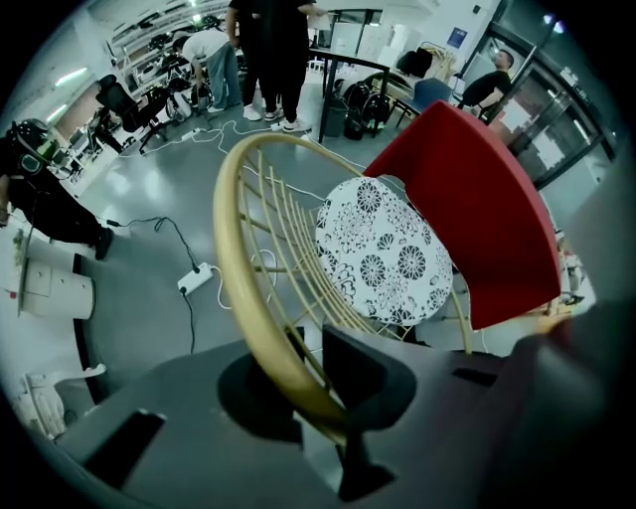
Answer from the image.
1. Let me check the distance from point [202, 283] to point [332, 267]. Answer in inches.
Approximately 28.1in.
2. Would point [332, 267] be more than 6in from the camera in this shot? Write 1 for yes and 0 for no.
1
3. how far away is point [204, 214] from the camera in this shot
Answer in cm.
It's roughly 79.2cm from the lens.
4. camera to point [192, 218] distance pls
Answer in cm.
It's 76.8cm away.
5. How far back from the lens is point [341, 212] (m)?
Maybe 0.349m.
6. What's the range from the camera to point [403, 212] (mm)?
Somewhere near 397mm.
